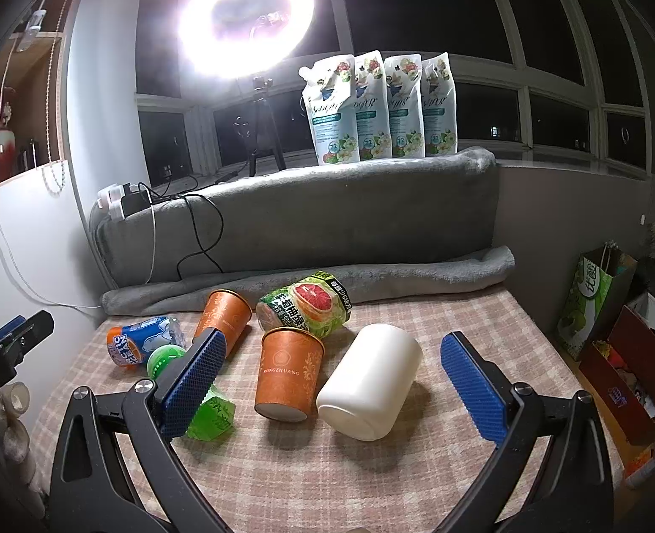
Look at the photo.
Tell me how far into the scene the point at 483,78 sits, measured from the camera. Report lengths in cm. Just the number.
82.4
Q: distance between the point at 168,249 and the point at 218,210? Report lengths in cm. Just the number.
14.7
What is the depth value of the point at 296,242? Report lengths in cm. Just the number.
41.9
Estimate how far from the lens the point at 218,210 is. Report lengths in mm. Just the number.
397
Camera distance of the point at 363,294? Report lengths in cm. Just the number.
39.1
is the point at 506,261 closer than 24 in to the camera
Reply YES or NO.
YES
